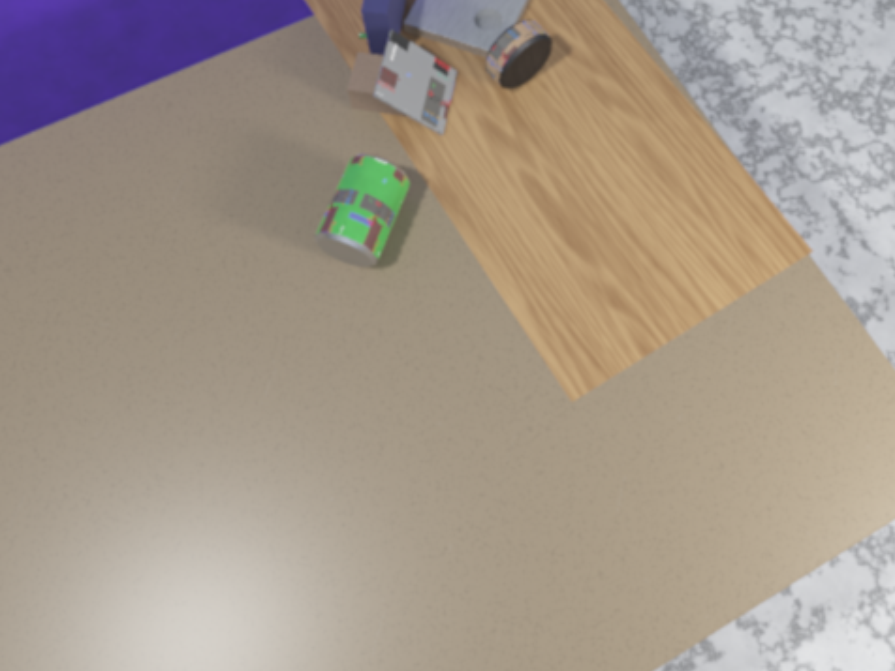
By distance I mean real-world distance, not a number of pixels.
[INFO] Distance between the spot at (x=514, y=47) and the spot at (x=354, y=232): 0.293 meters
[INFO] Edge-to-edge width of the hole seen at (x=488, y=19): 0.036 meters
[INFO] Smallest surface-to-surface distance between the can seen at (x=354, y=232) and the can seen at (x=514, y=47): 0.170 meters
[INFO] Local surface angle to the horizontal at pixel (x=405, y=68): 41°
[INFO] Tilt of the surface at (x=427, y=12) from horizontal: 0°
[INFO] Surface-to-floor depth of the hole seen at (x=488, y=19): 0.013 meters
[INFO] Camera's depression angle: 72°
